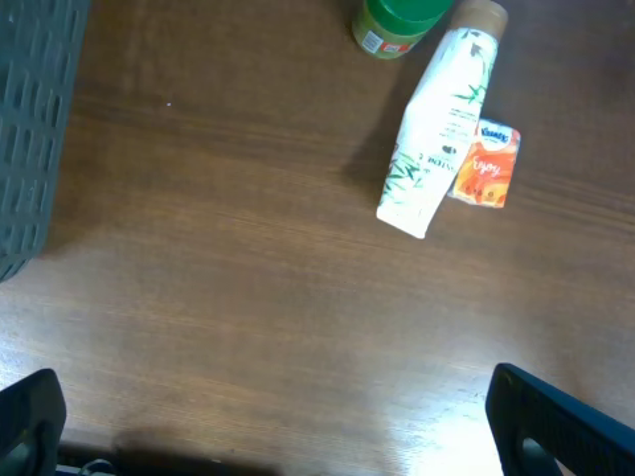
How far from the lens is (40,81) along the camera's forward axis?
0.313 meters

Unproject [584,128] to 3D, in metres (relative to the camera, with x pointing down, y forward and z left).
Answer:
(-0.110, 0.453, -0.266)

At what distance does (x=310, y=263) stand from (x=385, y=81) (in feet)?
0.631

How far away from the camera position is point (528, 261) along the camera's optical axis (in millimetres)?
452

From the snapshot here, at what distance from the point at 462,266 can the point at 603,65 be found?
24.6cm

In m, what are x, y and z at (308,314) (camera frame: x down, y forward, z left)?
(0.075, 0.426, 0.010)

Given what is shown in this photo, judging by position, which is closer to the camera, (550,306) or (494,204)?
(494,204)

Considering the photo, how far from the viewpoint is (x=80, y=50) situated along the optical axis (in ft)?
1.263

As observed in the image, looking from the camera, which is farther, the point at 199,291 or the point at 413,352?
the point at 413,352

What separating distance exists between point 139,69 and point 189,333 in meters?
0.259

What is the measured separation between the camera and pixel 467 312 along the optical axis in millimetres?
447

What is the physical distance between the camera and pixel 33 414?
0.079 meters

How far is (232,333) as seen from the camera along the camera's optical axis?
1.367 feet

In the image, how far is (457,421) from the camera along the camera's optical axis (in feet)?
1.480

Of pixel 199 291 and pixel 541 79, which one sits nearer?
pixel 199 291

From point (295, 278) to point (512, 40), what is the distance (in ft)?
1.044

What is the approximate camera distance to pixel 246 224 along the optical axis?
0.414m

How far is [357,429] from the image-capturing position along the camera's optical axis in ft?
1.437

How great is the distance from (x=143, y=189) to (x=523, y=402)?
38.4cm

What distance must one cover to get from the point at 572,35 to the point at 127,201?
0.468 metres

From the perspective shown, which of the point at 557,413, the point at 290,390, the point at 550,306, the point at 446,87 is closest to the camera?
the point at 557,413

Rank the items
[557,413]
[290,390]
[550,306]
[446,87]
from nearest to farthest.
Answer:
[557,413]
[446,87]
[290,390]
[550,306]

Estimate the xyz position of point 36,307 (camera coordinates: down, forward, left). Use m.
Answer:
(0.067, 0.390, 0.272)
